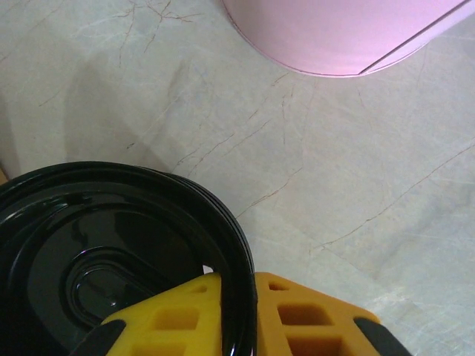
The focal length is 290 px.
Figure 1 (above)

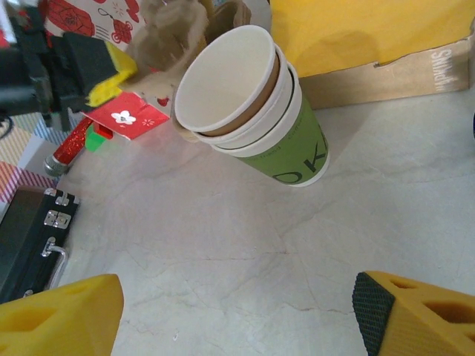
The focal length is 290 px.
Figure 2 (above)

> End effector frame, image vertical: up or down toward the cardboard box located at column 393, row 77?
Up.
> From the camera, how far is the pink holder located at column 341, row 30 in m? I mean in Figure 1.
0.08 m.
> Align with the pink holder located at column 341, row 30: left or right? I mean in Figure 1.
Right.
